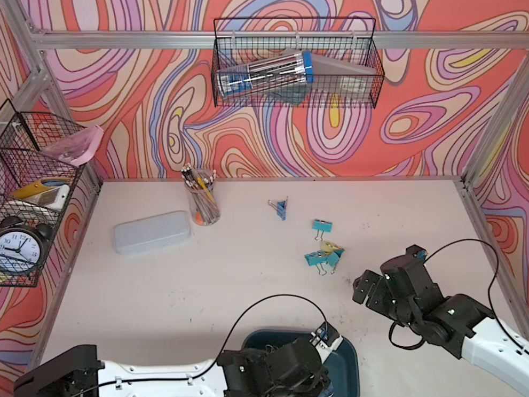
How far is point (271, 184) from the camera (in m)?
1.25
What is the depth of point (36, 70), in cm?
93.4
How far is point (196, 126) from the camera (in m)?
1.12
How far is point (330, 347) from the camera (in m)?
0.69
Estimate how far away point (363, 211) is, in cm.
115.0
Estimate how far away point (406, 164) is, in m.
1.24
